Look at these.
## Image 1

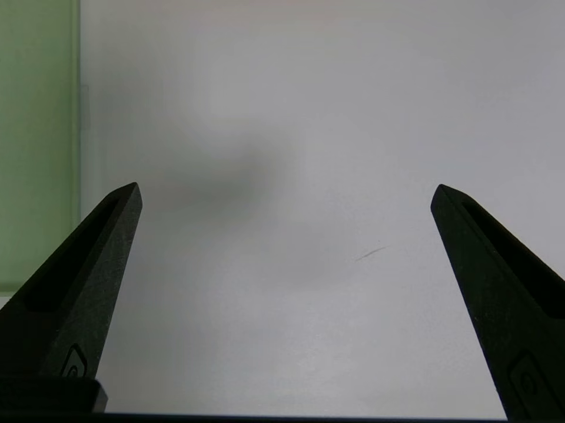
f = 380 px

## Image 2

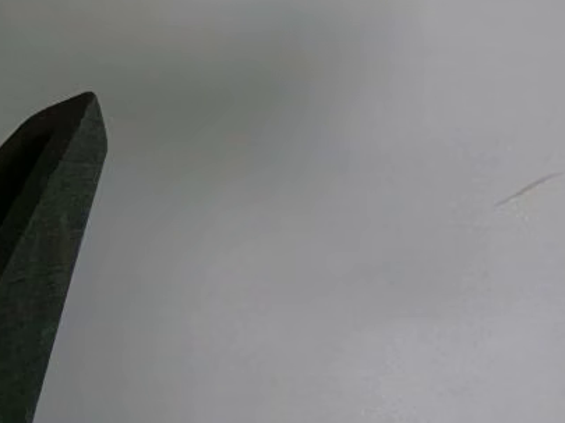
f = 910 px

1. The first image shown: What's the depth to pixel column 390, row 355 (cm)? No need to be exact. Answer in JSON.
{"estimate_cm": 28}
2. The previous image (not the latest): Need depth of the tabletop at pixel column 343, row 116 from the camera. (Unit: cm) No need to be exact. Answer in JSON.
{"estimate_cm": 28}
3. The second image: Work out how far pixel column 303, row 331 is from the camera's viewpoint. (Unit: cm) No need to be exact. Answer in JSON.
{"estimate_cm": 28}
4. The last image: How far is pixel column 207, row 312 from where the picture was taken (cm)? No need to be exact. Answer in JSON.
{"estimate_cm": 28}
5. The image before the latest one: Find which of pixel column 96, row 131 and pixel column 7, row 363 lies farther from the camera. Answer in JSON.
{"estimate": "pixel column 96, row 131"}
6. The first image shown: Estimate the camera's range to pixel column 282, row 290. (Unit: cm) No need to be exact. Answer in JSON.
{"estimate_cm": 27}
